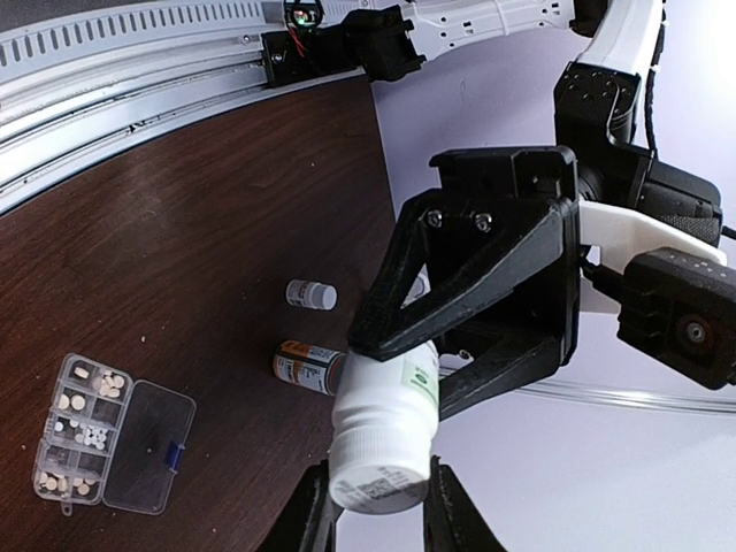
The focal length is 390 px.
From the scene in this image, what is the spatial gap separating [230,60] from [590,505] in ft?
3.039

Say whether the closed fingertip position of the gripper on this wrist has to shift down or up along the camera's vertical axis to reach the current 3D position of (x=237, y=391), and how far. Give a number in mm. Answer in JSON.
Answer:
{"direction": "down", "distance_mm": 82}

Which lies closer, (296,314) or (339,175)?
(296,314)

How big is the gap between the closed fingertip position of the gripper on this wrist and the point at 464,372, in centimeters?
5.3

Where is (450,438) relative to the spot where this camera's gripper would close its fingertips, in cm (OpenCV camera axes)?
(16.9, 31.5, 71.5)

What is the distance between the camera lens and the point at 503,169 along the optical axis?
14.4cm

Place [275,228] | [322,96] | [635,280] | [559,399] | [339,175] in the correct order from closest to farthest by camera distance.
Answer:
1. [635,280]
2. [275,228]
3. [322,96]
4. [339,175]
5. [559,399]

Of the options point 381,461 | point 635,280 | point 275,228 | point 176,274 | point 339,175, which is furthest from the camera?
point 339,175

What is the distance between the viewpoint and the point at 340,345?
1.997 ft

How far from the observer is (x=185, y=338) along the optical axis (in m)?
0.352

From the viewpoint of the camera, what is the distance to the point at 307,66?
1.474 ft

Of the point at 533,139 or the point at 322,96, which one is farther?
the point at 533,139

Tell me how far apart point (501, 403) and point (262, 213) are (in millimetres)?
719

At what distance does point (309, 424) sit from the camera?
550mm

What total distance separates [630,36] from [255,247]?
0.429 m

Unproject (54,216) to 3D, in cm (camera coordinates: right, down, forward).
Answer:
(-24.2, -4.3, 22.5)

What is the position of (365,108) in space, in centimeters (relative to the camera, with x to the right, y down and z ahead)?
(-1.4, -27.0, 60.4)

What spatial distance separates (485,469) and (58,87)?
892mm

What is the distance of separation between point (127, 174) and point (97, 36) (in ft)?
0.409

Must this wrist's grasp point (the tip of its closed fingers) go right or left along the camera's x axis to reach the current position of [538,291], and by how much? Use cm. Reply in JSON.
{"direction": "right", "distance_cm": 6.3}

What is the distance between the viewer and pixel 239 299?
0.414m

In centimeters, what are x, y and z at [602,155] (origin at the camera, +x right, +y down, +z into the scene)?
(14.2, -7.3, 20.7)

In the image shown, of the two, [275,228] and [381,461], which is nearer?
[381,461]

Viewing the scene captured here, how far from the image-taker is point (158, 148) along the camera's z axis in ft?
0.991

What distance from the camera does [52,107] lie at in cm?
20.6

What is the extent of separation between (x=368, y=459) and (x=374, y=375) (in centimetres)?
2.6

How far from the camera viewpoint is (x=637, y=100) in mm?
200
